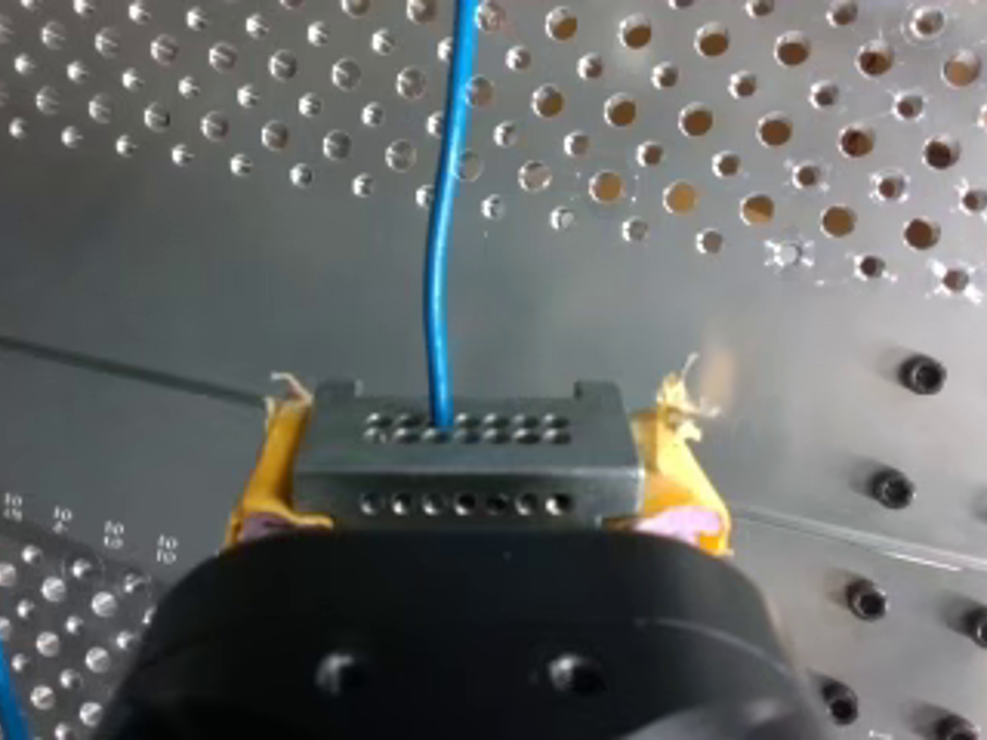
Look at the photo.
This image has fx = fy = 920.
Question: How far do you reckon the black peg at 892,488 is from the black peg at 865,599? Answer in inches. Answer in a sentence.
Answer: The real-world distance between the black peg at 892,488 and the black peg at 865,599 is approximately 1.2 inches.

